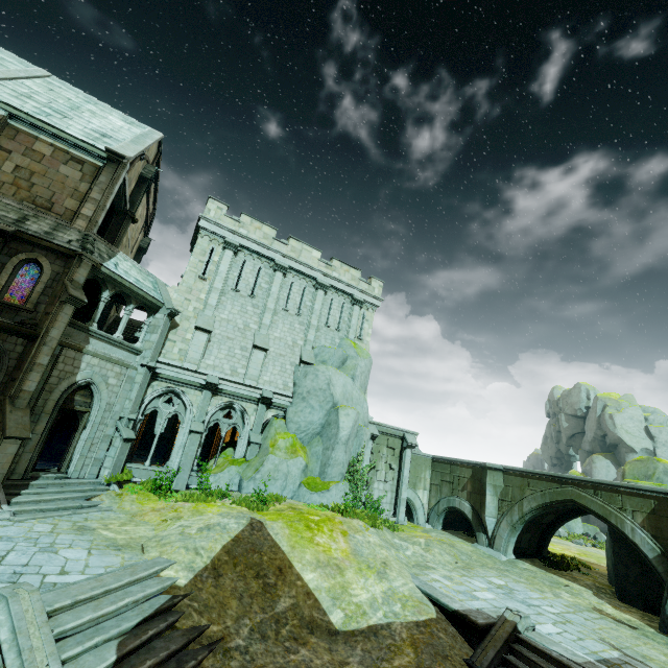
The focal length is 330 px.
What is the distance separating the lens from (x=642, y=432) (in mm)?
41406

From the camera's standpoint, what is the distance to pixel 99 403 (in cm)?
1478

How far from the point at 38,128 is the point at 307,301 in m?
15.6

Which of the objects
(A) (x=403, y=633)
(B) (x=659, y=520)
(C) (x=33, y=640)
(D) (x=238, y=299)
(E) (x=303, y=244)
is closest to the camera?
(C) (x=33, y=640)

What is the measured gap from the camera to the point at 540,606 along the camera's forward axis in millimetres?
12148

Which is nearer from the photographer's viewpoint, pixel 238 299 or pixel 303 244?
pixel 238 299

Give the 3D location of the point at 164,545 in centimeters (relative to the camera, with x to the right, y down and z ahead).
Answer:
(-522, 651, 1028)

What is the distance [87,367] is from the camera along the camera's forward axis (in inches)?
559

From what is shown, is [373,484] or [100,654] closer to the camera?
[100,654]

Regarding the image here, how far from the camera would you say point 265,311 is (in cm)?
2117

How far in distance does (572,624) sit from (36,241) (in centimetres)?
2362

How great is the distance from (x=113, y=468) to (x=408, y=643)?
1354 centimetres

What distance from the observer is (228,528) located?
38.5 feet

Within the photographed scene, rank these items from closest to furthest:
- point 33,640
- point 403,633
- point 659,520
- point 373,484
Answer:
1. point 33,640
2. point 403,633
3. point 659,520
4. point 373,484

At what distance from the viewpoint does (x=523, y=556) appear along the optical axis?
1967 cm

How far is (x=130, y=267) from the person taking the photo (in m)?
16.6

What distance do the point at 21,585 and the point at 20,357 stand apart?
9.02m

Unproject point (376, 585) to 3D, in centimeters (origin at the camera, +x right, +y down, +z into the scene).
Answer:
(143, 848, 1128)

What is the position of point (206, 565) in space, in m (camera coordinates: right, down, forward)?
(-3.76, 6.80, 9.82)

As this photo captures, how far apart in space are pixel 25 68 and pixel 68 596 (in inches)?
981

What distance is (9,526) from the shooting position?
9.78 meters

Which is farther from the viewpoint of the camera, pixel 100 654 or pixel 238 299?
pixel 238 299

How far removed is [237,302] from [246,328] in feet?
5.69
